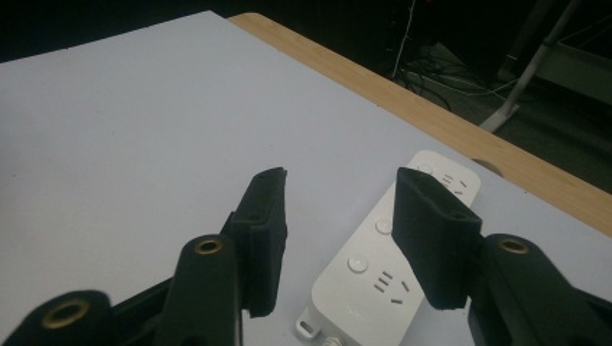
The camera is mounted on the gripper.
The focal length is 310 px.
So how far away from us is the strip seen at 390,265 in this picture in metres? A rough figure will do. 0.23 meters
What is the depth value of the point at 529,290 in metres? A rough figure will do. 0.05 meters
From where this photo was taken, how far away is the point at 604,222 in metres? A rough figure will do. 0.34 meters
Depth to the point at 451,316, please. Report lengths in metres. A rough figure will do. 0.24 meters
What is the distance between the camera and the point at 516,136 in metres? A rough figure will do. 1.45 meters
